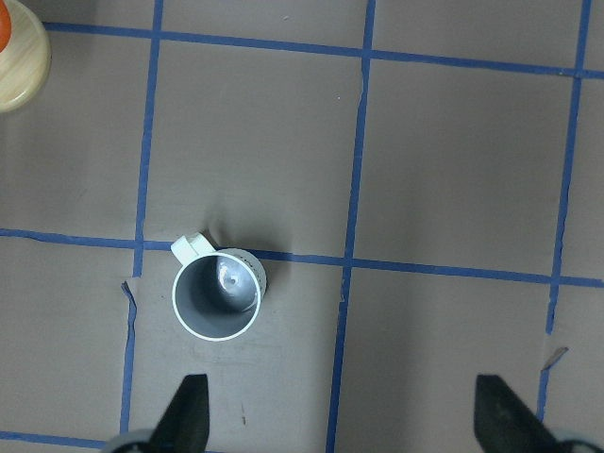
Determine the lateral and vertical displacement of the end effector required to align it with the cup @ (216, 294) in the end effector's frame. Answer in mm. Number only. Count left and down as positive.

[115, 57]

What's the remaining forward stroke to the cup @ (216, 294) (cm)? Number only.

33.3

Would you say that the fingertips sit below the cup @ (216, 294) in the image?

yes

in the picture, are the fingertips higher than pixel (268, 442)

yes

